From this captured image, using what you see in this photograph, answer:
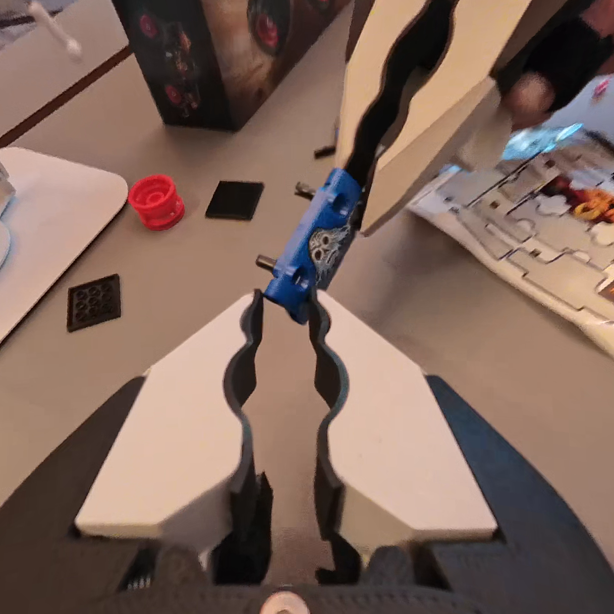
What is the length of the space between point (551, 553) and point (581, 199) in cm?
22.2

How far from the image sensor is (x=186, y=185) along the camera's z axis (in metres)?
0.290

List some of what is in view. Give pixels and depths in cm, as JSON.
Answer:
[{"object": "table", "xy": [170, 325], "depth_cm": 22.4}]

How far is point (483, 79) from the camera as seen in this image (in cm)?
14.2

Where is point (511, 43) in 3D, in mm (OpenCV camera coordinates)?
(63, -82, 139)

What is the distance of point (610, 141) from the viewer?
0.799 feet

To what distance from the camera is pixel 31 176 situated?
0.315 meters

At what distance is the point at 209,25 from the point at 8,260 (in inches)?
7.79

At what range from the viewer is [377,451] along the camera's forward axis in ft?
0.244

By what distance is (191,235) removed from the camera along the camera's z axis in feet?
0.860

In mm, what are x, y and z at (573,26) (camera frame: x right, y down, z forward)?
(88, -92, 149)

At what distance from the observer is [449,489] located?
0.068 m

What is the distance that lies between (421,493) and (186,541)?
0.129 ft

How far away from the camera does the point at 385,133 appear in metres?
0.180

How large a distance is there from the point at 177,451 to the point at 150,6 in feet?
0.958
